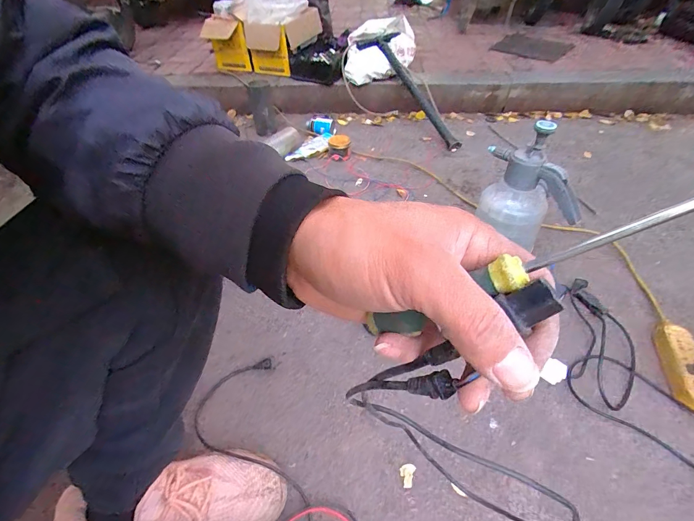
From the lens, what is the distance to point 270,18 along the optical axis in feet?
4.378

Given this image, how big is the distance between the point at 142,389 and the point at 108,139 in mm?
232

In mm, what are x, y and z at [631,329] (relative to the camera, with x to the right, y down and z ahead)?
(589, 143, 710)

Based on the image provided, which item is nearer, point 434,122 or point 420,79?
point 434,122

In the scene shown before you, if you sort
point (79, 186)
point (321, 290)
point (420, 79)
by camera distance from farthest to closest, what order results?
point (420, 79)
point (79, 186)
point (321, 290)

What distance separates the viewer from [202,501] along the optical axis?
44.7 cm

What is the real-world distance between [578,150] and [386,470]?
133.8 centimetres

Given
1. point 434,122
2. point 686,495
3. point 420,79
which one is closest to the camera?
point 686,495

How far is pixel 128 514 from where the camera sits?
1.332 feet

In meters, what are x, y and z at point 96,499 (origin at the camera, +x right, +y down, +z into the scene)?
(-0.294, 0.280, 0.402)

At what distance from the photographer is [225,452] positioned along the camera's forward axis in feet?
1.732

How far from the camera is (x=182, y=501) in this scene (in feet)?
1.423

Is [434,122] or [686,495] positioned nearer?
[686,495]

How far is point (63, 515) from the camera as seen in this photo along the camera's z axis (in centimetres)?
41.8

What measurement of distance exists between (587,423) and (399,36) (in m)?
1.471

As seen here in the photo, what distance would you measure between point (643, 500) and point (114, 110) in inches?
30.98

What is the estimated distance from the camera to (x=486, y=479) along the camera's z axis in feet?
1.761

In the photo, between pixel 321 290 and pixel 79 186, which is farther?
pixel 79 186

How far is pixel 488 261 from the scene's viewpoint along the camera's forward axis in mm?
164

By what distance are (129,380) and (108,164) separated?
201 mm

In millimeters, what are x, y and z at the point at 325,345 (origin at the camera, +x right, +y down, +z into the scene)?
(-45, 177, 712)

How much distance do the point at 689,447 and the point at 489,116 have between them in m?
1.361

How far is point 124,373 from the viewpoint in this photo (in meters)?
0.289
